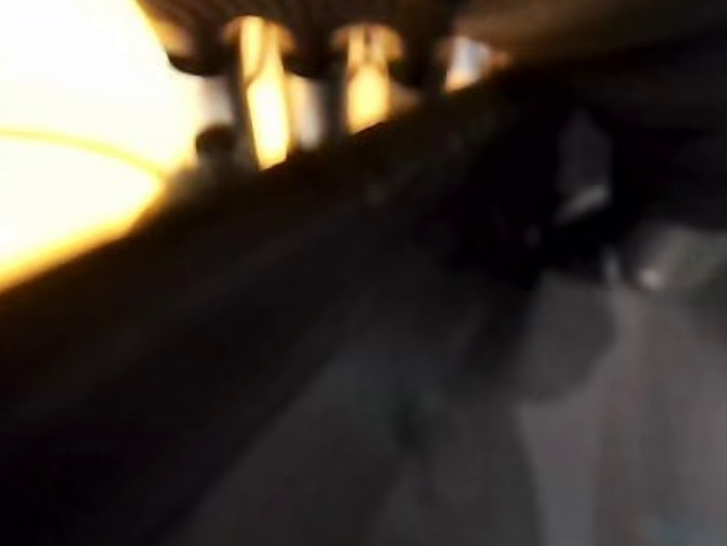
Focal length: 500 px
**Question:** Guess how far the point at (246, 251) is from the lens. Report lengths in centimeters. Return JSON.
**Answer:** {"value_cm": 6.8}

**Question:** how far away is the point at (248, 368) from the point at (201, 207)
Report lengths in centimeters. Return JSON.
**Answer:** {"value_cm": 2.5}

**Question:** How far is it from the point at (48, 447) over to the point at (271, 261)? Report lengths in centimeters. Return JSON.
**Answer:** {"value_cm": 3.5}

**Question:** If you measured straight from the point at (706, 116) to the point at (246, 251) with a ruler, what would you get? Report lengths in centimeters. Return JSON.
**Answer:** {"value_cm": 6.1}

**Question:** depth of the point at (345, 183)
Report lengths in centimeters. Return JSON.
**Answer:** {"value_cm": 7.9}

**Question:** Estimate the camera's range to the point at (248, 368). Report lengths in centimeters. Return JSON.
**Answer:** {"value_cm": 7.3}

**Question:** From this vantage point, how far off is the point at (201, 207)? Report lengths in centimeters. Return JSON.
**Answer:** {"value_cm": 6.5}

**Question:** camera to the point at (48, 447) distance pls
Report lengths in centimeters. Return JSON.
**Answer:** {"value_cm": 5.5}

